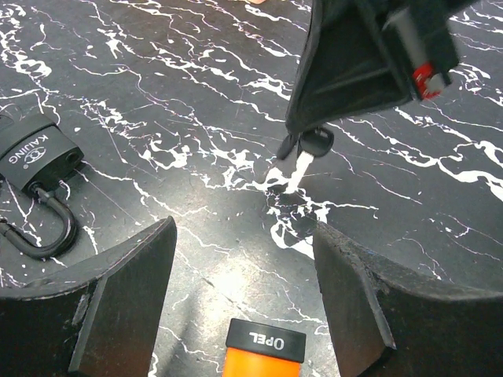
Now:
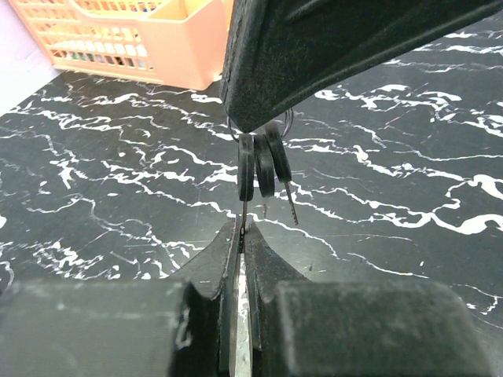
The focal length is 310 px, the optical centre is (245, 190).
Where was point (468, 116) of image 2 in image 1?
[491, 93]
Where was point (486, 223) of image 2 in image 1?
[478, 177]
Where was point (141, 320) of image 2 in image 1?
on the gripper
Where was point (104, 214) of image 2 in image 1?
[149, 89]
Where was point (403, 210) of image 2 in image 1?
[416, 151]
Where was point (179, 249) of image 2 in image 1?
[218, 133]
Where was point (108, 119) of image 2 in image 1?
[159, 5]
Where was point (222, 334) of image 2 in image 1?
on the gripper
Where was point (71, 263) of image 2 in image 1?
[116, 121]
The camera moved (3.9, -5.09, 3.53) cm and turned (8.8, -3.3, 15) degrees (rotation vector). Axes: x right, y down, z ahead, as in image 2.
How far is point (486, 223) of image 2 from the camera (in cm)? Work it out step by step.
Match in image 1: (478, 177)
Lens distortion: small
Corrected for the turn = (478, 177) rotated by (-8.8, 3.3, -15) degrees = (499, 160)
Parallax in y = 160 - 223 = -63 px
Pixels from centre = 160 - 190 = -30 px
Depth = (focal length * move down - pixels from centre * move ahead) / parallax = (310 * (-5.09) - (-30) * 3.53) / (-63) = (-1577.9 - (-105.9)) / (-63) = -1472 / (-63) = 23.4 cm
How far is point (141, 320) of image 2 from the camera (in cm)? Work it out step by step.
Match in image 1: it moves with the camera, so can't triangulate
Estimated depth ~ 3.1 cm
